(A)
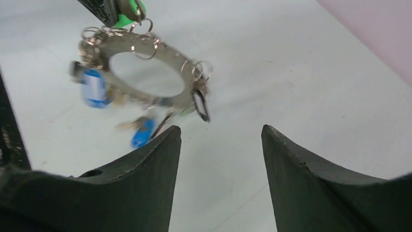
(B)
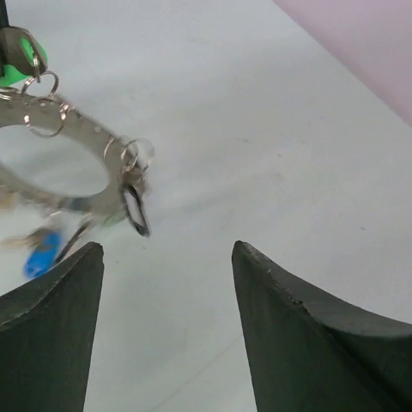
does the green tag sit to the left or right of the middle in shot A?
left

